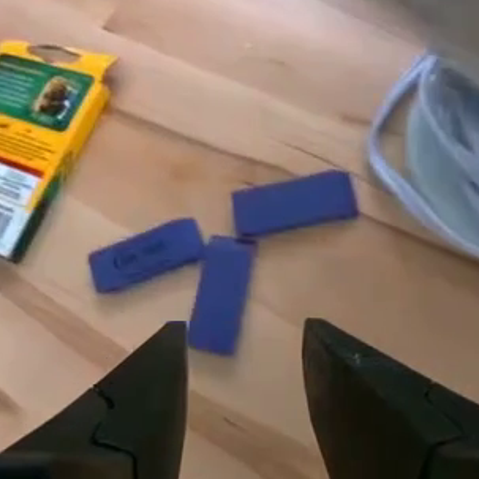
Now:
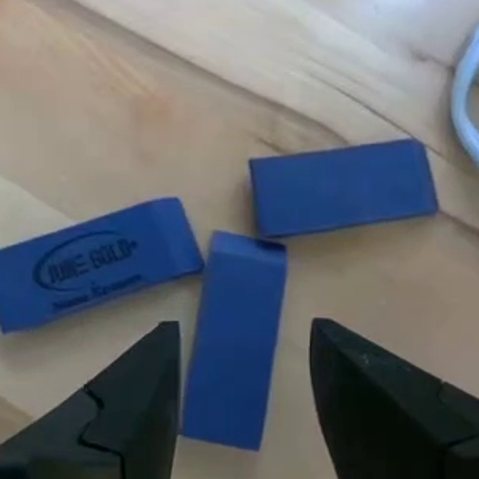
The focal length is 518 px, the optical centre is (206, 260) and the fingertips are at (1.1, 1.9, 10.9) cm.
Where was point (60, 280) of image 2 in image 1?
[127, 264]
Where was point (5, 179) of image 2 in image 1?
[103, 215]
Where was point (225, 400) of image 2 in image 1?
[213, 328]
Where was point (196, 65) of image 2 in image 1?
[205, 143]
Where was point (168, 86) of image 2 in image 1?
[189, 156]
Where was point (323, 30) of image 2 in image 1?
[282, 112]
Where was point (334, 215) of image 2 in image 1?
[282, 219]
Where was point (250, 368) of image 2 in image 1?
[229, 311]
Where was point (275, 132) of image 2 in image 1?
[252, 175]
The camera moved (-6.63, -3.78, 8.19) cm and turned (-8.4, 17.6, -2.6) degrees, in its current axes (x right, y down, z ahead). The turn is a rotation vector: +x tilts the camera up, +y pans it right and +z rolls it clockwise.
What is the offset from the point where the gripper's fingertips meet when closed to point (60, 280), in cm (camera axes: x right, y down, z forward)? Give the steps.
In image 1: (127, 264)
Lens distortion: small
With the camera's turn undone = (127, 264) rotated by (8.4, -17.6, 2.6) degrees = (-50, 175)
Shift in x = -50 − 60 = -110 px
Pixels from centre = -50 − 206 = -256 px
Depth = (focal length × move right − pixels from centre × move ahead) ÷ shift = (518 × (-6.63) − (-256) × 8.19) ÷ (-110) = (-3434.34 − (-2096.64)) ÷ (-110) = -1337.7 ÷ (-110) = 12.2 cm
Right of the camera = (x − centre x) × depth ÷ focal length = (60 − 206) × 12.2 ÷ 518 = -3.4 cm
Down from the camera = (y − centre y) × depth ÷ focal length = (280 − 260) × 12.2 ÷ 518 = 0.5 cm
From the fingertips = (right, down, depth) − fingertips = (-3.4, 0.5, 12.2) − (1.1, 1.9, 10.9) = (-4.5, -1.4, 1.3) cm
Between the fingers? no
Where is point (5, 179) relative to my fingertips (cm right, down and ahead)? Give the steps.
In image 1: (103, 215)
Lens distortion: small
With the camera's turn undone = (103, 215) rotated by (8.4, -17.6, 2.6) degrees = (-81, 117)
Shift in x = -81 − 5 = -86 px
Pixels from centre = -81 − 206 = -287 px
Depth = (focal length × move right − pixels from centre × move ahead) ÷ shift = (518 × (-6.63) − (-287) × 8.19) ÷ (-86) = (-3434.34 − (-2350.53)) ÷ (-86) = -1083.81 ÷ (-86) = 12.6 cm
Right of the camera = (x − centre x) × depth ÷ focal length = (5 − 206) × 12.6 ÷ 518 = -4.9 cm
Down from the camera = (y − centre y) × depth ÷ focal length = (179 − 260) × 12.6 ÷ 518 = -2.0 cm
From the fingertips = (right, down, depth) − fingertips = (-4.9, -2.0, 12.6) − (1.1, 1.9, 10.9) = (-6.0, -3.9, 1.7) cm
Between the fingers? no
